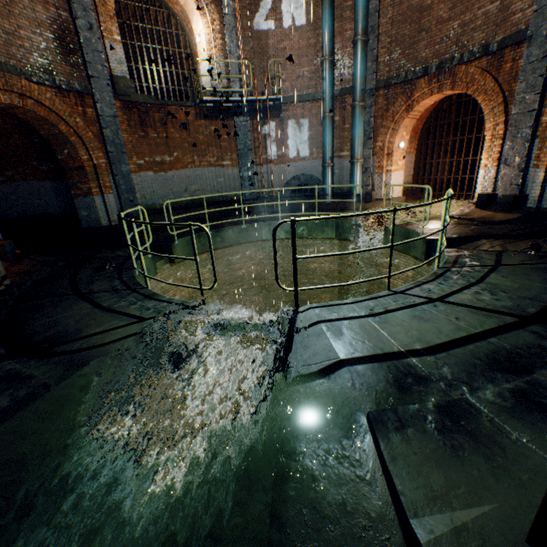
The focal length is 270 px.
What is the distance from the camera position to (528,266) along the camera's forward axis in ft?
15.3

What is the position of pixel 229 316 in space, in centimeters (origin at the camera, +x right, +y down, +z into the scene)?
(-188, 184, 1166)

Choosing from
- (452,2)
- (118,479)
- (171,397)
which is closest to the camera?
(118,479)

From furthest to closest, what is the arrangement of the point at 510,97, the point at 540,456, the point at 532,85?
the point at 510,97
the point at 532,85
the point at 540,456

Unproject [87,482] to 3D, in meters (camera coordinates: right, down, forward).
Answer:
(-1.34, 1.51, 1.97)

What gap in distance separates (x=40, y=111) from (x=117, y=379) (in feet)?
31.0

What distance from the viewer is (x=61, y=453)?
6.77 feet

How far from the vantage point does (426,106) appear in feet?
34.8

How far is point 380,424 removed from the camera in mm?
1886

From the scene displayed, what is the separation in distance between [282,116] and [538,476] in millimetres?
13908

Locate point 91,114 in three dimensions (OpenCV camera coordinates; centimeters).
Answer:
(-622, -543, 932)

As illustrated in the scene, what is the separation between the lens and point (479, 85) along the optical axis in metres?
8.54

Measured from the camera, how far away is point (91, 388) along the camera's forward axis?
267cm

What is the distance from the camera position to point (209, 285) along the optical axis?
10625 mm

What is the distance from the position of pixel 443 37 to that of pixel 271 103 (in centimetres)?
659

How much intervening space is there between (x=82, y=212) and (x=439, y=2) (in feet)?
46.5

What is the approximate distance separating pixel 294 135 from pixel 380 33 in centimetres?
473

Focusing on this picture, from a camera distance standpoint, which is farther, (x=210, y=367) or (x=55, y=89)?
(x=55, y=89)

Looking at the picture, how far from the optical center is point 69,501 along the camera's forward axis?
1861 mm

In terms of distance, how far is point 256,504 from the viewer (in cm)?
176

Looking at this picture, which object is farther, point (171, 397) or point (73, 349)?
point (73, 349)

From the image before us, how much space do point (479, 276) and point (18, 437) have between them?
5.92 meters

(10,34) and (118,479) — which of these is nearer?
(118,479)
